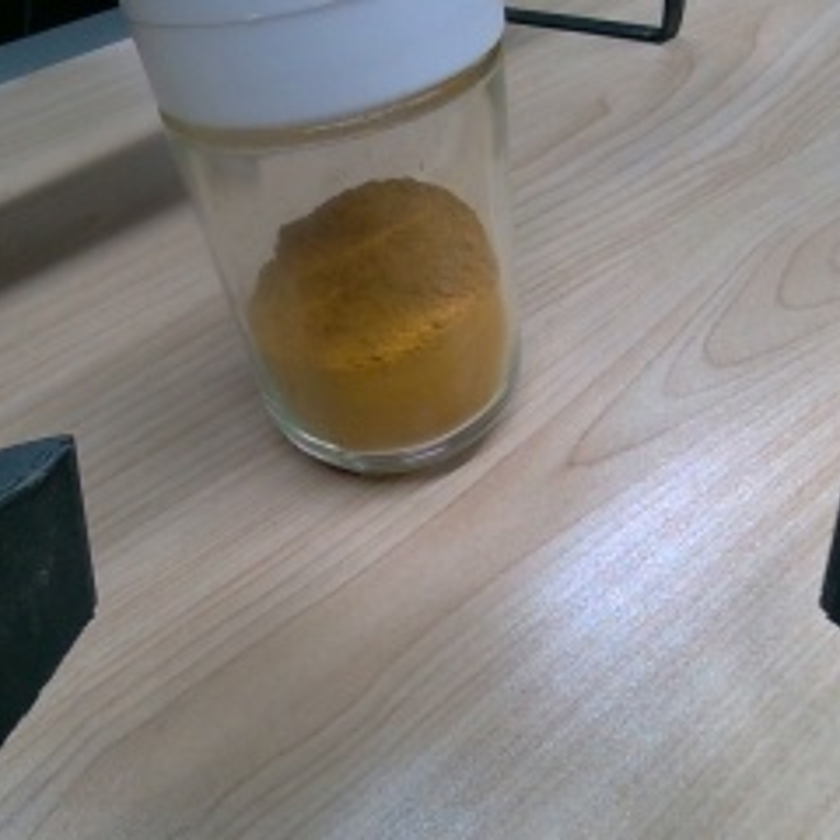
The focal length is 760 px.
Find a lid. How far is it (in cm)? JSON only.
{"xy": [257, 61], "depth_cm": 13.1}
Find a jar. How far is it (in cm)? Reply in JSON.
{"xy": [330, 96], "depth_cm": 13.5}
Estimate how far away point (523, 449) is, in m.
0.204
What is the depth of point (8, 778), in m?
0.157
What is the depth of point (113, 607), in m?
0.187
